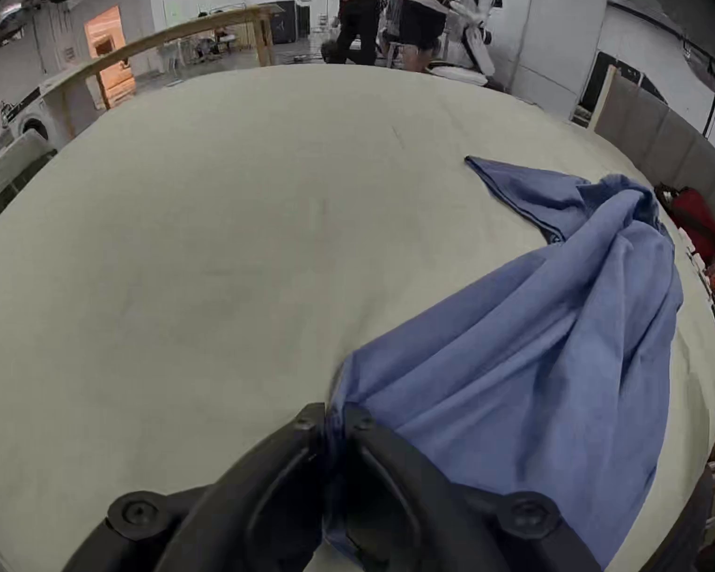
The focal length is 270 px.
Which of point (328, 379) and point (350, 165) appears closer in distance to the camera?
point (328, 379)

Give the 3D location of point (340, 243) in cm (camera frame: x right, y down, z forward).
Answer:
(-1.1, -2.8, 17.3)

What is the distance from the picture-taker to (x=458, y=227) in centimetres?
19.5

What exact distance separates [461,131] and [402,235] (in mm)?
277

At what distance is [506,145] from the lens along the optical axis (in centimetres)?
33.1

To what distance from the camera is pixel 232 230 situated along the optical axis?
0.175m

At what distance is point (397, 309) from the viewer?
147 millimetres

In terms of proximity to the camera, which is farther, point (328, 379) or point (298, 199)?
point (298, 199)

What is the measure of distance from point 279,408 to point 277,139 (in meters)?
0.280

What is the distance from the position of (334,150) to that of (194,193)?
146 millimetres

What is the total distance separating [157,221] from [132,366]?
13.1 cm

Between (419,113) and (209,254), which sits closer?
(209,254)

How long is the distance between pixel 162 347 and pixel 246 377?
0.055 m

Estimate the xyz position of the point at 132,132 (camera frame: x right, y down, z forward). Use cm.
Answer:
(-42.5, -30.6, 33.1)

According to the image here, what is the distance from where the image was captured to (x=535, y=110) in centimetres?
65.5

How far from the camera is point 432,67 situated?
1.801 metres

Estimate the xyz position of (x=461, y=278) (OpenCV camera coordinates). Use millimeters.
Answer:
(67, -5, 165)

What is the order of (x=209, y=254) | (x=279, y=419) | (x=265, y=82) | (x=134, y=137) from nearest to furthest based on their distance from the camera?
(x=279, y=419) → (x=209, y=254) → (x=134, y=137) → (x=265, y=82)

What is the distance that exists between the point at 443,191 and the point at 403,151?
0.079 metres

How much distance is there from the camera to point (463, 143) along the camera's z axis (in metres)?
0.305

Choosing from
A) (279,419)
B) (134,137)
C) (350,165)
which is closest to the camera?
(279,419)

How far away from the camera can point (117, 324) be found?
0.399 ft

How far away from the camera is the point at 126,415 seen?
0.306 ft
